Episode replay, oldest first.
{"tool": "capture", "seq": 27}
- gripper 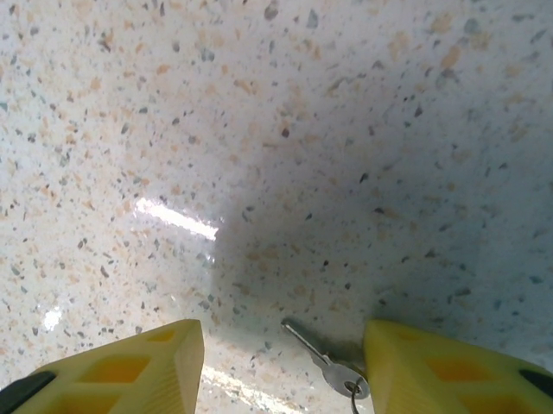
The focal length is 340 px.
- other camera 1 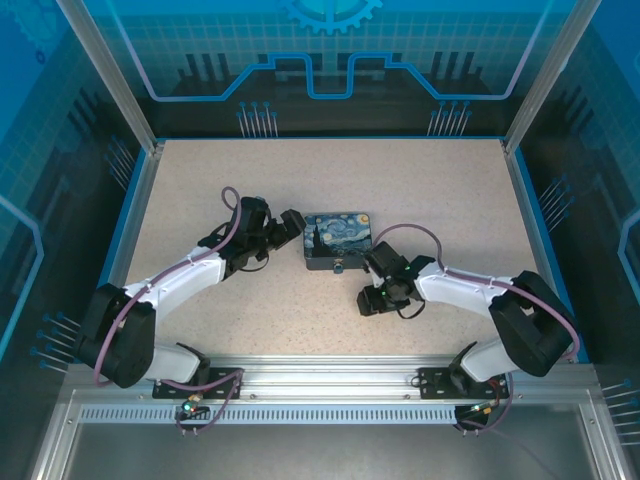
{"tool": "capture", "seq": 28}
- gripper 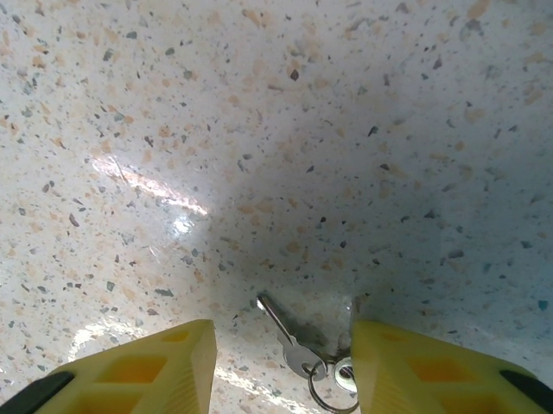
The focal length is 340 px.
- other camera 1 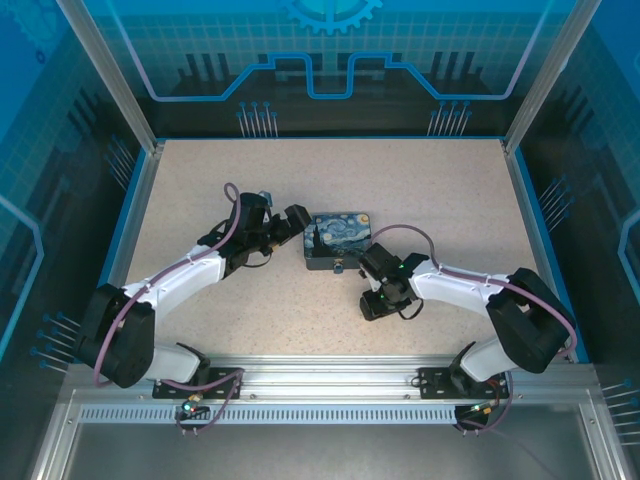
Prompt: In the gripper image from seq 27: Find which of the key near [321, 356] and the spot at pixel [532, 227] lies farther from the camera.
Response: key near [321, 356]

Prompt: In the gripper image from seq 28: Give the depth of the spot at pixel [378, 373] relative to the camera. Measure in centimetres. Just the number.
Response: 7.0

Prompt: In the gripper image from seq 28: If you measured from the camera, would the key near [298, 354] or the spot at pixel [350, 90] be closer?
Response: spot at pixel [350, 90]

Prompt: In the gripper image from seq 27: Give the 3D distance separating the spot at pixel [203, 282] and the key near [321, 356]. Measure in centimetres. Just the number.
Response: 4.1

